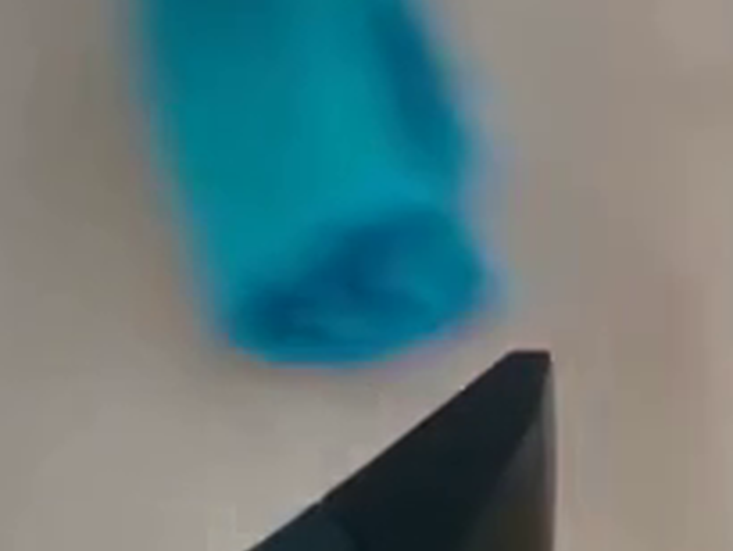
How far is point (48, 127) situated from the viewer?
327 millimetres

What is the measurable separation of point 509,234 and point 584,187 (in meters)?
0.025

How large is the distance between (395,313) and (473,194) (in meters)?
0.044

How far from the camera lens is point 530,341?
0.966ft

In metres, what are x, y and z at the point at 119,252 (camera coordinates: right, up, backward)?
(-0.060, 0.006, -0.311)

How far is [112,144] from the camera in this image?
324 mm

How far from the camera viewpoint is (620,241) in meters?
0.304

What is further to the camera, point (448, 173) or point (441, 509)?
point (448, 173)

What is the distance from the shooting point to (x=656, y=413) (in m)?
0.285

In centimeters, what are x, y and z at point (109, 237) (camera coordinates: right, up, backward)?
(-6.3, 1.0, -31.3)

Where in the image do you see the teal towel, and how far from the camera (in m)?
(305,159), 0.276 m

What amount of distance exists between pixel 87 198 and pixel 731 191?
17.0cm

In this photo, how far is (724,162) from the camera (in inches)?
12.30

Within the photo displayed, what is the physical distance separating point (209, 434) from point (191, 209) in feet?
0.175

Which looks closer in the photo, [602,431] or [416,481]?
[416,481]

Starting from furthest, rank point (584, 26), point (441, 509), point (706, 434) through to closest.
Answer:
point (584, 26)
point (706, 434)
point (441, 509)

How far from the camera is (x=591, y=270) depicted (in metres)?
0.302

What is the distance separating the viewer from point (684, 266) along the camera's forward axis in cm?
30.0
